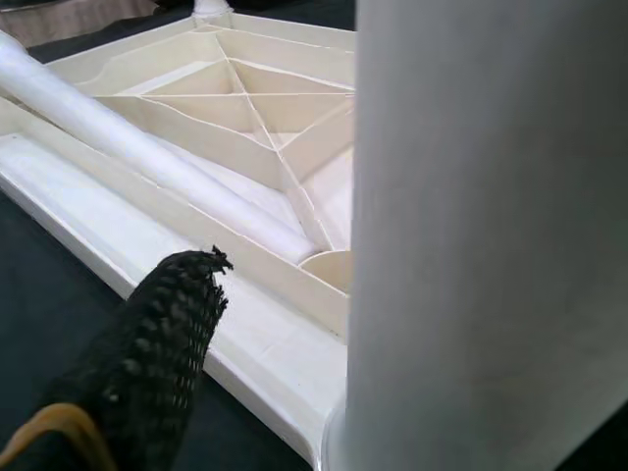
Q1. How far from the camera would you say the spot at column 232, row 139 is?
A1. 25.2 cm

Q2. How far from the camera would you say the spot at column 244, row 341 is?
A2. 16.1 cm

Q3. How far from the camera would you say the spot at column 128, row 348 is?
A3. 6.3 cm

Q4. How far from the camera would you say the spot at column 134, row 401 is?
A4. 6.0 cm

Q5. How far from the camera would you say the spot at column 172, row 341 is?
A5. 6.9 cm

Q6. How far from the camera would you say the spot at column 258, row 83 is?
A6. 34.2 cm

